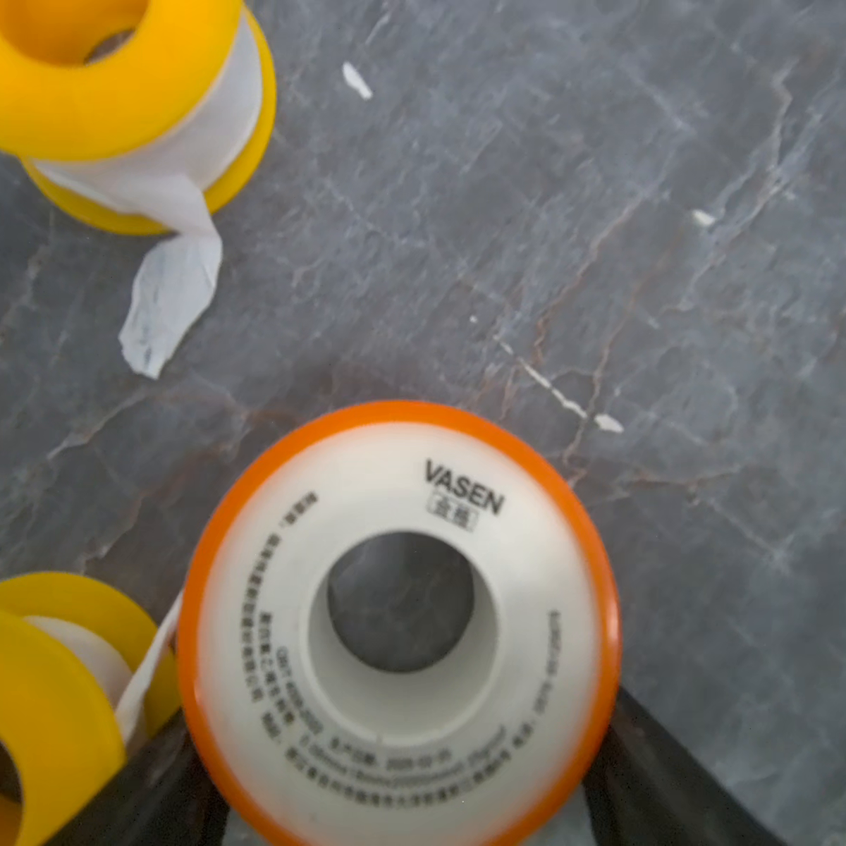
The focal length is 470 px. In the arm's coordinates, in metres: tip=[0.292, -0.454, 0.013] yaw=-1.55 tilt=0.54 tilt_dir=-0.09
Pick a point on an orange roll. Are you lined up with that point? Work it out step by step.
Orange roll: at (394, 504)
Where the gripper would land: (406, 694)
Offset right in the picture ≈ -0.004 m
Offset up in the picture ≈ 0.038 m
Picture right, in the arm's axes = (cos(yaw), sin(yaw)) = (cos(-1.55), sin(-1.55)) = (0.021, -1.000)
Picture up, in the arm's axes = (-sin(yaw), cos(yaw)) = (1.000, 0.021)
Move = offset right · picture right + offset up · picture up = -0.004 · (0.021, -1.000) + 0.038 · (1.000, 0.021) = (0.038, 0.005) m
Goal = tip + move = (0.292, -0.454) + (0.038, 0.005) = (0.330, -0.449) m
Distance to move = √(0.038² + 0.005²) = 0.038 m
Lined up (within 0.02 m)? 0.038 ≥ 0.02, so no
